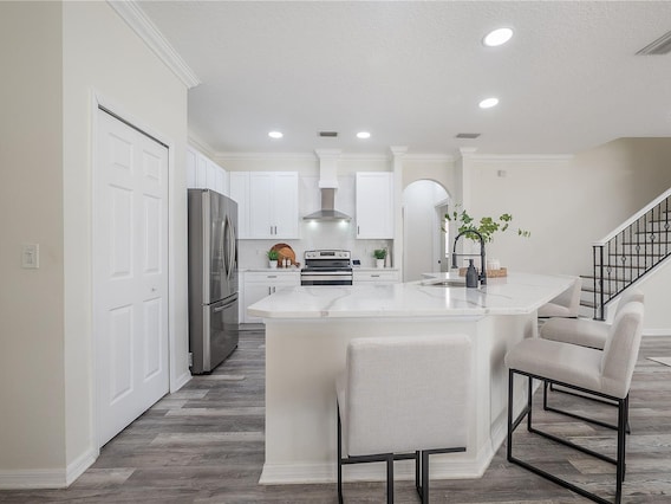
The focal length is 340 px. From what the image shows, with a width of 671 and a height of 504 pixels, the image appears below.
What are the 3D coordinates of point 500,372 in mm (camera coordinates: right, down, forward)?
(990, 718, 2000)

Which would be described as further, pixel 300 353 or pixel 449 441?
pixel 300 353

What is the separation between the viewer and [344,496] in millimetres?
1630

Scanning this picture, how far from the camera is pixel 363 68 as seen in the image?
2844 mm

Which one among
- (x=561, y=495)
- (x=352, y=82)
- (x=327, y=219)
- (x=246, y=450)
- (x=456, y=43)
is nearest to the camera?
(x=561, y=495)

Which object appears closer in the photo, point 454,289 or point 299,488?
point 299,488

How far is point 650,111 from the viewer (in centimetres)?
367

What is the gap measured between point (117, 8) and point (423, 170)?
177 inches

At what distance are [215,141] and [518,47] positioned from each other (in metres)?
3.90

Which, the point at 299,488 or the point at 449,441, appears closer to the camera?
the point at 449,441

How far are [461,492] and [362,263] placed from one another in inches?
163

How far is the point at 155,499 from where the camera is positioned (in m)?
1.65

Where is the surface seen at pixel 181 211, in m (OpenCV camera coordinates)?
(-1.30, -0.34, 2.96)

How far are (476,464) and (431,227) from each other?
6.29 meters

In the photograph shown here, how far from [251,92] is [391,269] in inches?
118

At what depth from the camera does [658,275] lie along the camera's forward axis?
4446 mm

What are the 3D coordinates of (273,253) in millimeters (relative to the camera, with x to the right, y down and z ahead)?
(-955, 29, 5387)

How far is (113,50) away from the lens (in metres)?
2.16

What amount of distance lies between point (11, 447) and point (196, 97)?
3.05 meters

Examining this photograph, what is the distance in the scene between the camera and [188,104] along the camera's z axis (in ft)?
12.1

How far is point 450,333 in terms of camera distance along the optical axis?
1.71 m

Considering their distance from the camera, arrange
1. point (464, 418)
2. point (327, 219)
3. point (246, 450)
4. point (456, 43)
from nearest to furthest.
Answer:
point (464, 418), point (246, 450), point (456, 43), point (327, 219)

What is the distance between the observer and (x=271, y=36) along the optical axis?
245 cm
